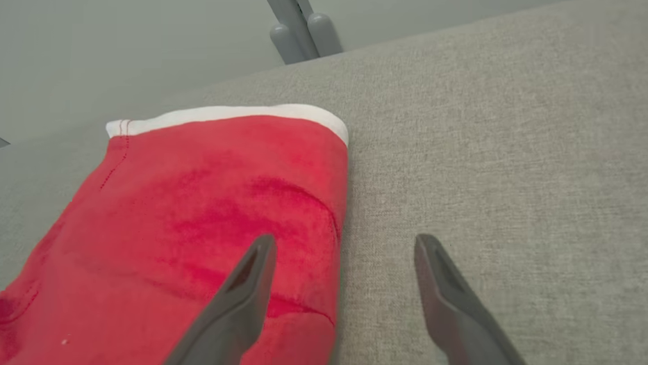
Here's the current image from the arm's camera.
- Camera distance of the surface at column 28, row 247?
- 27.5 centimetres.
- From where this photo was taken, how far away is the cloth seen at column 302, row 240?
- 13.7 centimetres.
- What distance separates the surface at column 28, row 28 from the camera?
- 70.1 centimetres.
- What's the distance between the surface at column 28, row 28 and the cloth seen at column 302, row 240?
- 86.6 centimetres.
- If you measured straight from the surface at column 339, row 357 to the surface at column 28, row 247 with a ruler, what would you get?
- 28.3 centimetres.
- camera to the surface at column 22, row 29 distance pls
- 70.4 centimetres.
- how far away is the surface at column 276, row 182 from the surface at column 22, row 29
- 85.2 centimetres.
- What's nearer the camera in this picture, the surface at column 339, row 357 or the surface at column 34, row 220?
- The surface at column 339, row 357.
